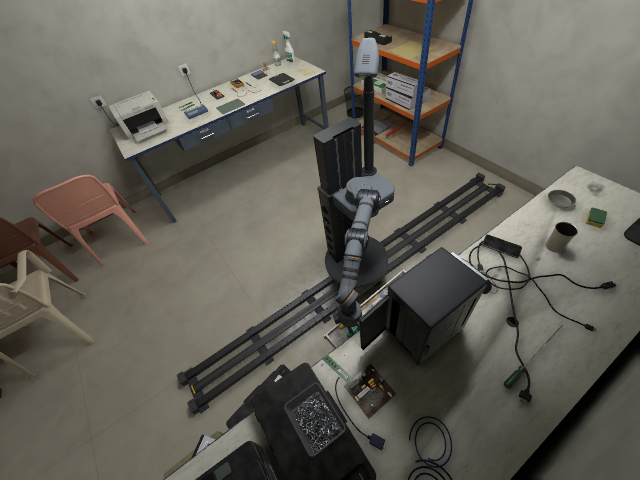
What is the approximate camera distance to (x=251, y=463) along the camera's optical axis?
0.96 meters

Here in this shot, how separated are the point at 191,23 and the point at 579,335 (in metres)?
3.33

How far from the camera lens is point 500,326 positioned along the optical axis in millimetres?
1282

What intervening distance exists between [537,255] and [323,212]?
1.10m

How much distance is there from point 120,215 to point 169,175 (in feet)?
2.71

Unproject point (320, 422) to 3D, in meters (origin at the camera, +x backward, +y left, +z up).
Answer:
(-1.070, -0.002, -0.612)

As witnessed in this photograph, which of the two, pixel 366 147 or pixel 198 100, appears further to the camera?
pixel 198 100

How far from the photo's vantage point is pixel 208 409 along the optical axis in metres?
1.93

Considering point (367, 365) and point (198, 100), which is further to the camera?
point (198, 100)

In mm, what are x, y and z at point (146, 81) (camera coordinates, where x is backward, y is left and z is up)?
(-2722, 1480, 1352)

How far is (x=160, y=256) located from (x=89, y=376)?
1008 mm

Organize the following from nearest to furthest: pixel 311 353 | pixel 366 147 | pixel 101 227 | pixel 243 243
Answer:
pixel 366 147 < pixel 311 353 < pixel 243 243 < pixel 101 227

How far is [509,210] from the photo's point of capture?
8.649 feet

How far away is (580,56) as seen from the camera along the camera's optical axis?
1.98 metres

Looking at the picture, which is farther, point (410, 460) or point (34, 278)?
point (34, 278)

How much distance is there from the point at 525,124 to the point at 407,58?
1051 millimetres

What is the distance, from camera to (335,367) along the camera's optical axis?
1.25 meters

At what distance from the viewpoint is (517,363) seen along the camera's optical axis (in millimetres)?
1187

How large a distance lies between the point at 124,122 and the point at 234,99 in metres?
0.90

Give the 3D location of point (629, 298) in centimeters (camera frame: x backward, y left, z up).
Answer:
(-129.2, -125.3, -23.7)

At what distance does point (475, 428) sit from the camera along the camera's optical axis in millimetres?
1075

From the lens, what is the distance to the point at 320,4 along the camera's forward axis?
3.19 m

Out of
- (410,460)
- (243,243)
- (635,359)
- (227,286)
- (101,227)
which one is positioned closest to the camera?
(410,460)
